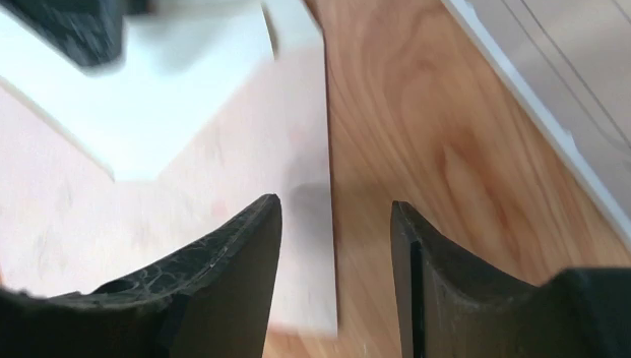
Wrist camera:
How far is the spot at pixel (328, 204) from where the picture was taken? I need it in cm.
Roughly 16.1 centimetres.
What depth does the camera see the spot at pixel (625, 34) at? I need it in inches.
Somewhere near 4.6 inches.
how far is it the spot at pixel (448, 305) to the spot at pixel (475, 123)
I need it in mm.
Roughly 91 millimetres in a straight line.
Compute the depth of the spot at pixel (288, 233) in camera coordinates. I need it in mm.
The spot at pixel (288, 233) sits about 169 millimetres away.
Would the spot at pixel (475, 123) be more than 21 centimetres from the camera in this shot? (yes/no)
No.
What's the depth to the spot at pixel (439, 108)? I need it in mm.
I'd estimate 139 millimetres.
